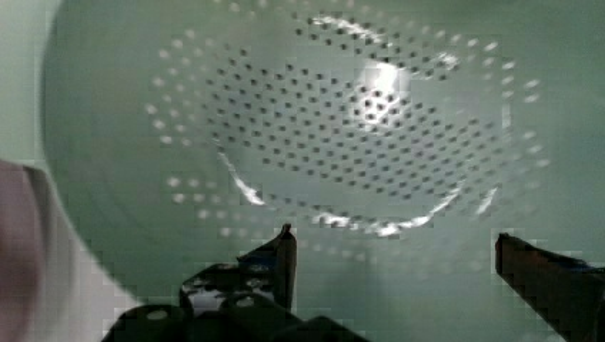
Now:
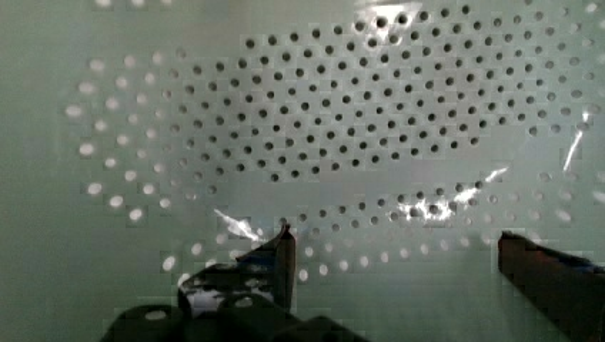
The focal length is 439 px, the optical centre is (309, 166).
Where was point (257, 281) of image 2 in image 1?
on the gripper
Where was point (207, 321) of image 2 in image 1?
on the gripper
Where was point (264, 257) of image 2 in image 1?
on the gripper
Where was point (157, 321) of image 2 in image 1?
on the gripper
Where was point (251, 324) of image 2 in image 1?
on the gripper
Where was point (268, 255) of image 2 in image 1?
on the gripper
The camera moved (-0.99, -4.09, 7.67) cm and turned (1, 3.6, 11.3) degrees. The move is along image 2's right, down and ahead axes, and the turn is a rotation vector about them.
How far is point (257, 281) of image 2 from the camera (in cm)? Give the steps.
Same point in image 1: it moves with the camera, so can't triangulate
Depth: about 11.7 cm
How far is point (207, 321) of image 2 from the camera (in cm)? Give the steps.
Same point in image 1: it moves with the camera, so can't triangulate
Depth: about 10.5 cm
